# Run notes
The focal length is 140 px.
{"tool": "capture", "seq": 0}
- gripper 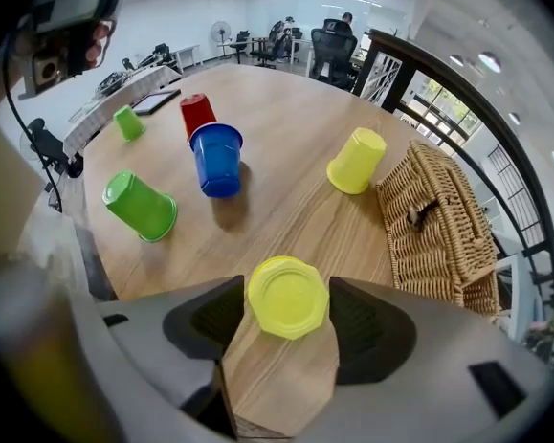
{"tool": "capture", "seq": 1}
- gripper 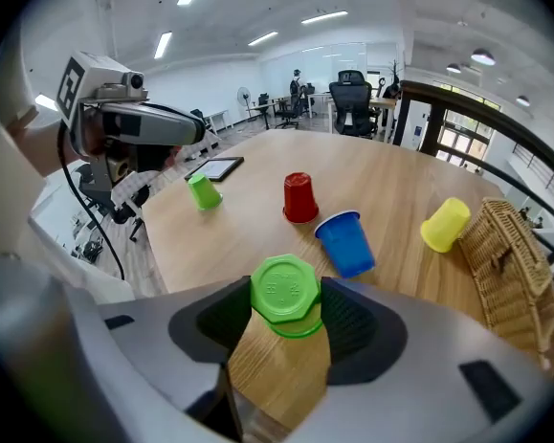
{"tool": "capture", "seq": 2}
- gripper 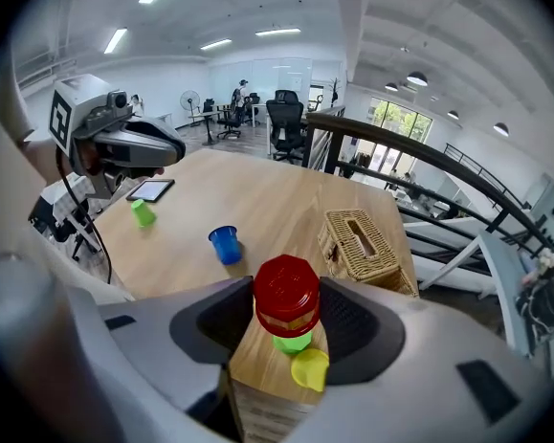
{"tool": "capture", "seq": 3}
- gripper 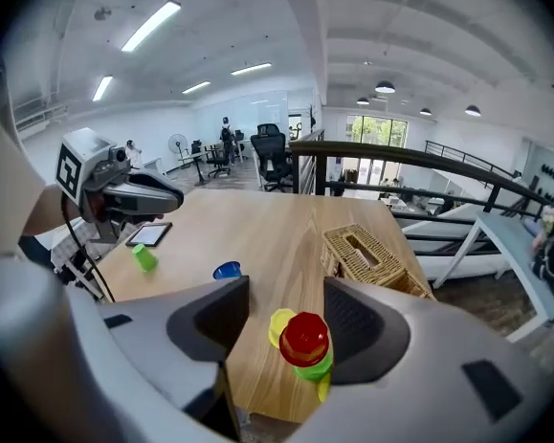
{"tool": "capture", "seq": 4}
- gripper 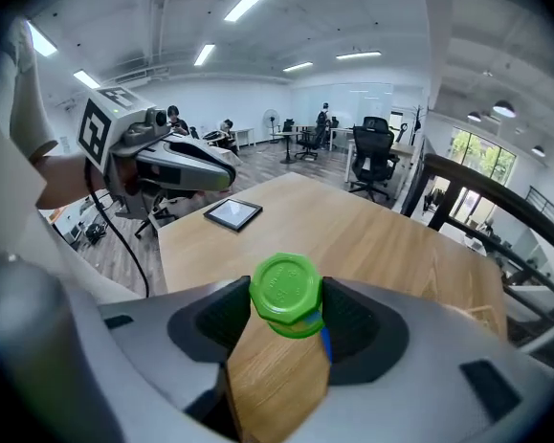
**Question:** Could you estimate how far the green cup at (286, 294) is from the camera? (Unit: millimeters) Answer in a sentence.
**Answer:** In this image, the depth of the green cup at (286, 294) is roughly 90 mm.

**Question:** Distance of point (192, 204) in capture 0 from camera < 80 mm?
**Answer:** no

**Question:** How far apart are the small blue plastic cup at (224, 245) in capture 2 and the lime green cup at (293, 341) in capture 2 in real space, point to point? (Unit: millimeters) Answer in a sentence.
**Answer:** As the crow flies, the small blue plastic cup at (224, 245) in capture 2 to the lime green cup at (293, 341) in capture 2 is 239 mm.

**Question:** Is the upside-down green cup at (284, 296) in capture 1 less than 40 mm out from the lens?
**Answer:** no

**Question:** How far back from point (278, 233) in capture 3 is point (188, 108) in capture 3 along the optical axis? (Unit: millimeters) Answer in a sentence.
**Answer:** The difference in camera distance, point (188, 108) in capture 3 minus point (278, 233) in capture 3, is 4273 mm.

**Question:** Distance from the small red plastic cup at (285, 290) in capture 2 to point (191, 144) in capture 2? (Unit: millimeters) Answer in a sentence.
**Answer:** Measured point to point, point (191, 144) in capture 2 and the small red plastic cup at (285, 290) in capture 2 are 4407 mm apart.

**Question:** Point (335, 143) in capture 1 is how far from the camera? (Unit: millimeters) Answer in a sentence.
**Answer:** In camera coordinates, point (335, 143) in capture 1 has a depth of 512 mm.

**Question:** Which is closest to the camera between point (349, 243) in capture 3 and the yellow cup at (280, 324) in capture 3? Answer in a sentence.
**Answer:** Comparing how far point (349, 243) in capture 3 and the yellow cup at (280, 324) in capture 3 are from the camera, the nearer is the yellow cup at (280, 324) in capture 3.

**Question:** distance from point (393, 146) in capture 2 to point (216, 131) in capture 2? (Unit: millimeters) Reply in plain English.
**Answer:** Straight-line distance, point (393, 146) in capture 2 to point (216, 131) in capture 2: 4913 mm.

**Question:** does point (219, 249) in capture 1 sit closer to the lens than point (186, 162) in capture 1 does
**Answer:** yes

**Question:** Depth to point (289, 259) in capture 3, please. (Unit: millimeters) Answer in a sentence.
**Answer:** From where the picture was taken, point (289, 259) in capture 3 is about 429 mm away.

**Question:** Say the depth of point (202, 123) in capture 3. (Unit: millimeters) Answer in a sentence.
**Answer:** In camera coordinates, point (202, 123) in capture 3 has a depth of 5135 mm.

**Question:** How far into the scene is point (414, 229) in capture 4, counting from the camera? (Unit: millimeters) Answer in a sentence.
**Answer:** The z-distance from the camera to point (414, 229) in capture 4 is 432 mm.

